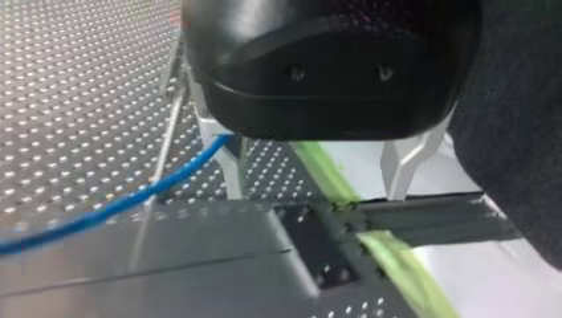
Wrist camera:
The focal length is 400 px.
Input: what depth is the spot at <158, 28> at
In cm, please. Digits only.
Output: 65.2
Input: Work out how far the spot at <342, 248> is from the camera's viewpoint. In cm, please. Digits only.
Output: 40.6
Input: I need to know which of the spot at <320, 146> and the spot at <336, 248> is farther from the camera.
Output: spot at <320, 146>
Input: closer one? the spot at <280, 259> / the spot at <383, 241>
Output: spot at <280, 259>
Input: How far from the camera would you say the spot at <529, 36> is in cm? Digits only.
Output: 62.4
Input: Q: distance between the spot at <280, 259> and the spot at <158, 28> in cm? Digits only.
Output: 46.9
